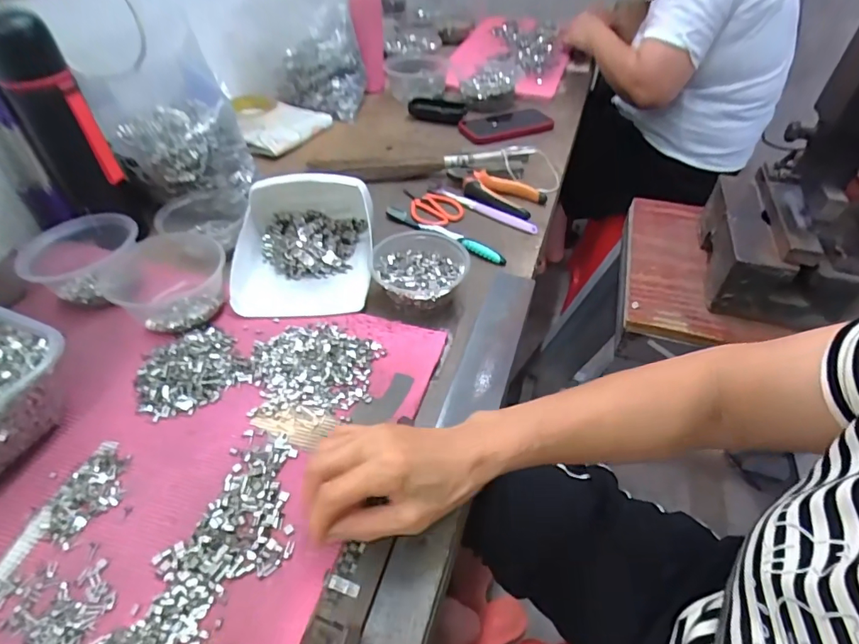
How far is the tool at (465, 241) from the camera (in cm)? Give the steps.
Edge pixels: (386, 210), (506, 261)
Physical size across the line of sight ~ 17.0 cm
Apparent size = sqrt((506 - 386)**2 + (261 - 210)**2) = 130 px
Focal length ~ 480 px
Distance from the camera = focal length * physical size / apparent size = 480 * 17.0 / 130 = 62.8 cm
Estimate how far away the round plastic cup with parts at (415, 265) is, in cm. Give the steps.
Edge pixels: (372, 265), (469, 265)
Physical size across the line of sight ~ 10.8 cm
Apparent size = 469 - 372 = 97 px
Distance from the camera = focal length * physical size / apparent size = 480 * 10.8 / 97 = 53.4 cm
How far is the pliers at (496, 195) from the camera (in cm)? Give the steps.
Edge pixels: (450, 170), (544, 205)
Physical size across the line of sight ~ 14.5 cm
Apparent size = sqrt((544 - 450)**2 + (205 - 170)**2) = 100 px
Distance from the camera = focal length * physical size / apparent size = 480 * 14.5 / 100 = 69.6 cm
